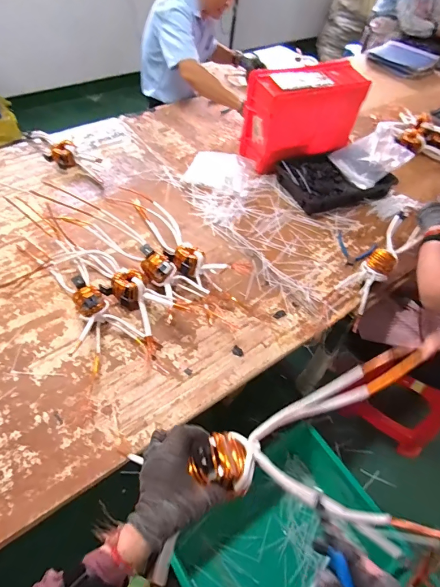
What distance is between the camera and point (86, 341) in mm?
873

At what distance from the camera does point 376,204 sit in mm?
1240

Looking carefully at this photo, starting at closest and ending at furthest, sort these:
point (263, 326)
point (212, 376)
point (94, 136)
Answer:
point (212, 376) < point (263, 326) < point (94, 136)

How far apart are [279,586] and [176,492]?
3.015ft

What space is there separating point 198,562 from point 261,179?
124.1 cm

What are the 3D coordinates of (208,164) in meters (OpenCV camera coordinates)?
(-0.039, -0.460, 1.309)

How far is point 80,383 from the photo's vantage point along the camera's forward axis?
815mm

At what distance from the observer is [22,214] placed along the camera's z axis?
3.688ft

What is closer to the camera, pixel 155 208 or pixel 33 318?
pixel 33 318

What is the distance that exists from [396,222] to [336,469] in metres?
0.747

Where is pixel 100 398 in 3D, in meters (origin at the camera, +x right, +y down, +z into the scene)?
(-0.257, 0.225, 0.791)

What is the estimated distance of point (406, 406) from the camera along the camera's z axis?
1307mm

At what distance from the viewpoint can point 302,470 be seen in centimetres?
124.2

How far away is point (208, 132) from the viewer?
4.879 feet

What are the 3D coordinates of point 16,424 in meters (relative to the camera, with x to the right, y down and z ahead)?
(-0.415, 0.267, 0.749)

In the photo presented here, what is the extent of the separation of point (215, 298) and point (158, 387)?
0.268 m

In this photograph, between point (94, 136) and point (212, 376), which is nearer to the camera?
point (212, 376)

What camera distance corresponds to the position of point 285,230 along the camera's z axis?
1160mm

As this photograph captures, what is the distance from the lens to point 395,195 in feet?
4.153

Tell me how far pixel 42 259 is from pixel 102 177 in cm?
40.8

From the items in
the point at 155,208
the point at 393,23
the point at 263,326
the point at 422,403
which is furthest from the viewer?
the point at 393,23

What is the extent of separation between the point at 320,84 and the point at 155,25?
0.753 metres

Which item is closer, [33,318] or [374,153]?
[33,318]
